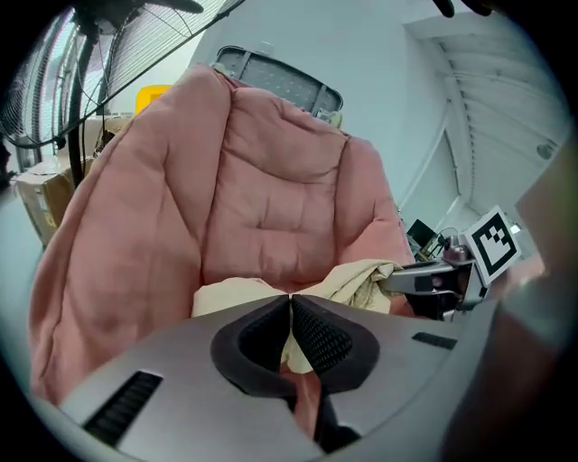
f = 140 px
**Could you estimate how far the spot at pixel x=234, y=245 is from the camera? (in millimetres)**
about 281 mm

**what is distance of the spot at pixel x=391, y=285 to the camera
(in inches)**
about 6.1 in

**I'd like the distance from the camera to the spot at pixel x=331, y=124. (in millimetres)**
about 505 mm

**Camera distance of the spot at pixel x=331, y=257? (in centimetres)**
about 40.2 cm

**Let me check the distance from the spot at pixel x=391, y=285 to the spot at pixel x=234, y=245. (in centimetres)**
about 29.2 cm

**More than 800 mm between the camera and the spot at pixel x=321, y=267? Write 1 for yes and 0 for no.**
0

